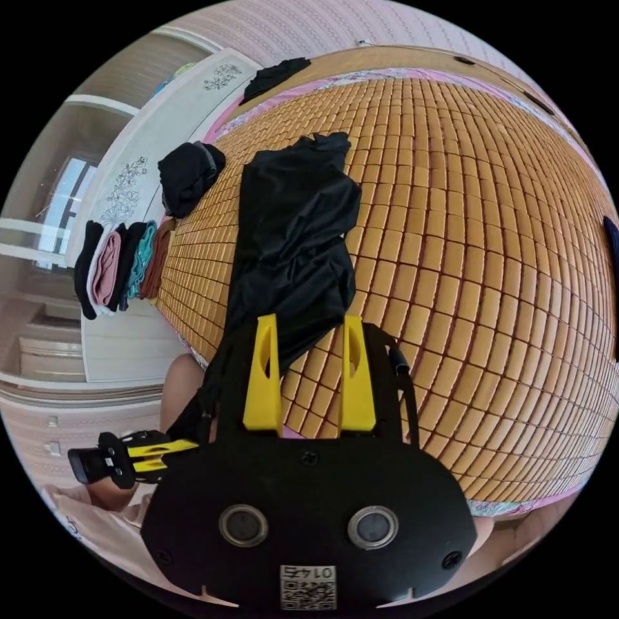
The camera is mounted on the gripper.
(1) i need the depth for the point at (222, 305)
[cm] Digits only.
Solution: 30.0
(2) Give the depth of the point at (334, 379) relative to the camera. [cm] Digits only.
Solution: 19.4
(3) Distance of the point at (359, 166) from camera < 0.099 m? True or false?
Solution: false
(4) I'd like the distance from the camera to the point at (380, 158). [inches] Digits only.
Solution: 7.3
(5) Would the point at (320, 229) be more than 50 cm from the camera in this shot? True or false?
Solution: false
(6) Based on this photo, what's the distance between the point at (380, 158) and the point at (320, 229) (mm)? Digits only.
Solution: 144
